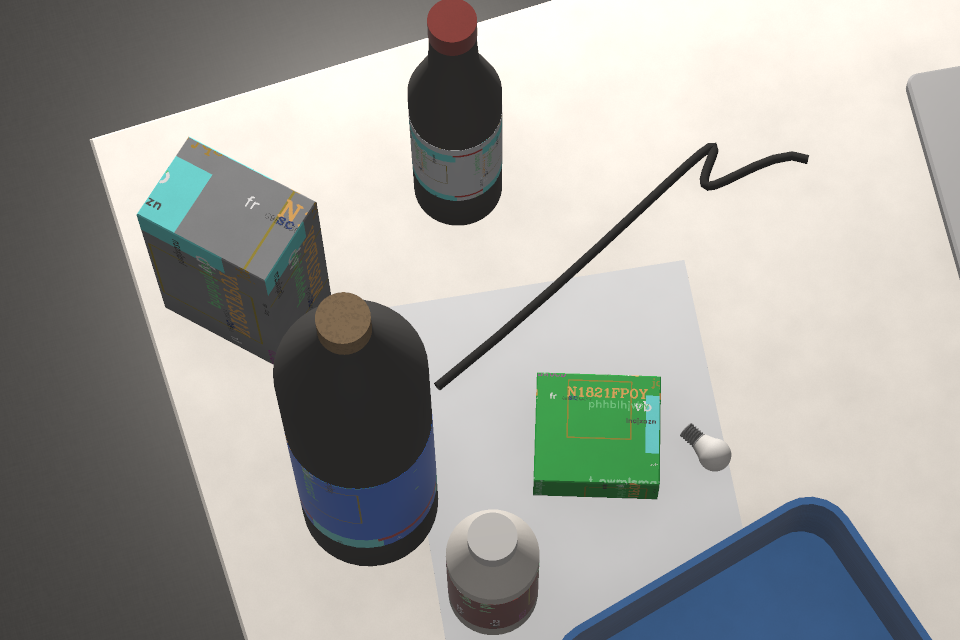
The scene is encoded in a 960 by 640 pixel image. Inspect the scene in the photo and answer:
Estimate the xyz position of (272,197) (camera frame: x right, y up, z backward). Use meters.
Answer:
(-0.128, 0.075, -1.601)

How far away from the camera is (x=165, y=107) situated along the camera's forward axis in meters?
2.825

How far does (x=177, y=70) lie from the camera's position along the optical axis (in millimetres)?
2842

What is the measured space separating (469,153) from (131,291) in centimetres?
114.7

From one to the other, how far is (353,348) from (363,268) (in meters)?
0.351

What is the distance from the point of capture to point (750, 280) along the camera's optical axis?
174.0 cm

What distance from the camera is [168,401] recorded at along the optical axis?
2696 mm

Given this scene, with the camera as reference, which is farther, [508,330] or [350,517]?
[508,330]

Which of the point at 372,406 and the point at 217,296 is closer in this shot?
the point at 372,406

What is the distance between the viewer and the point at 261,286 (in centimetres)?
159.1

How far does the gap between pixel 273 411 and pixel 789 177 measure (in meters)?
0.385

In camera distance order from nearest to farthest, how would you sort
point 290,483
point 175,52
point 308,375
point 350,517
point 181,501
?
point 308,375 < point 350,517 < point 290,483 < point 181,501 < point 175,52

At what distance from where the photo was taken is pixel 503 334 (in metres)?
1.720

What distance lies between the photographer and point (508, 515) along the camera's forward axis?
1.588m

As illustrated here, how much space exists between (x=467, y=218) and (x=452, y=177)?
0.066 m

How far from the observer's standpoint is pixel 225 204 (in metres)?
1.600

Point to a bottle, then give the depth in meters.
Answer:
(359,428), 1.444 meters

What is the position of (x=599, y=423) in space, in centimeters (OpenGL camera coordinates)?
(7.7, -6.6, -167.0)
